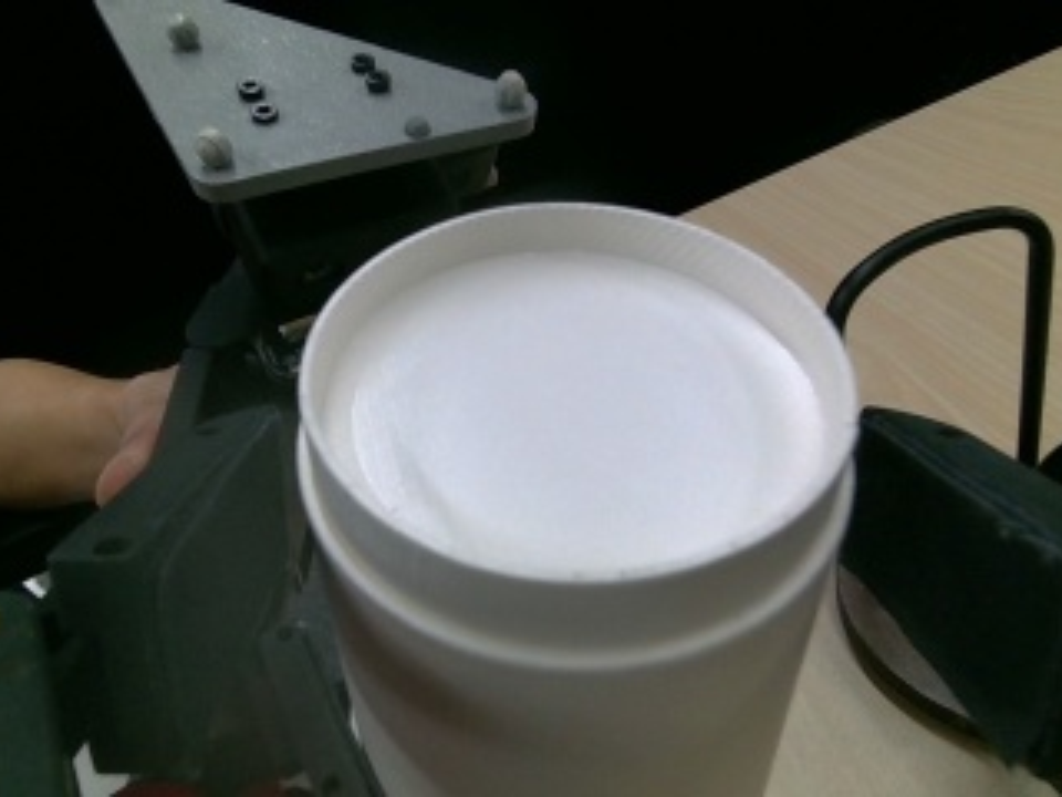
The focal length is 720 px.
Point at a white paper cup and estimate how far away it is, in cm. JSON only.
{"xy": [582, 393], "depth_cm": 8.7}
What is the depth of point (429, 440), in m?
0.08
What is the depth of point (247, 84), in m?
0.13
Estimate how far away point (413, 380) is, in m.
0.09
